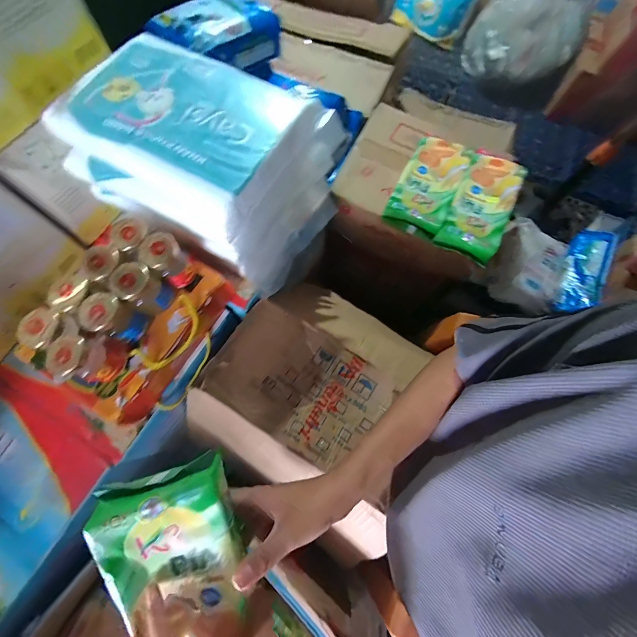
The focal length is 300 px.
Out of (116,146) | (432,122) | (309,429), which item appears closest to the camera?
(116,146)

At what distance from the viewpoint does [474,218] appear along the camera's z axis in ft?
1.894

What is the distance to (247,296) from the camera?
0.524 meters

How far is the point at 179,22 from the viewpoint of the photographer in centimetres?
57.8

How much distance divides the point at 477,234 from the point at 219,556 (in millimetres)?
607

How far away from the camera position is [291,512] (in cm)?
32.2

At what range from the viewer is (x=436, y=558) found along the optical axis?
0.291 meters

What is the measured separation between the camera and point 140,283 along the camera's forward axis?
1.286 feet

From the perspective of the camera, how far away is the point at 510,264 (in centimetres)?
69.1

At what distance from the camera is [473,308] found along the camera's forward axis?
73.9 centimetres

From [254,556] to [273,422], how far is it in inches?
7.66

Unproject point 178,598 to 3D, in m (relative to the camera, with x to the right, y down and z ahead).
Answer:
(-0.131, 0.264, 0.287)

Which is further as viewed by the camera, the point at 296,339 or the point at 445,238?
the point at 445,238

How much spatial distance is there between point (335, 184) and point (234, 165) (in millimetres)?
354

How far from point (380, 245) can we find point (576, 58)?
5.241ft

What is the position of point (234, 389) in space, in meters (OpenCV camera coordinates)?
(-0.130, 0.109, 0.469)

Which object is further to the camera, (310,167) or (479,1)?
(479,1)

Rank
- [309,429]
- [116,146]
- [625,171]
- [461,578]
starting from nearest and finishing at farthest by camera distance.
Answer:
[461,578], [116,146], [309,429], [625,171]

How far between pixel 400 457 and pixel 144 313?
0.391 m

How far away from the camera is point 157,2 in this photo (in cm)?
103.9

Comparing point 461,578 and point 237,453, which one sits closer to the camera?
point 461,578

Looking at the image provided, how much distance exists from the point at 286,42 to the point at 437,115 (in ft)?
1.720

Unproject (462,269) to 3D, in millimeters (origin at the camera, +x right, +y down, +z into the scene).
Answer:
(333, -112, 704)
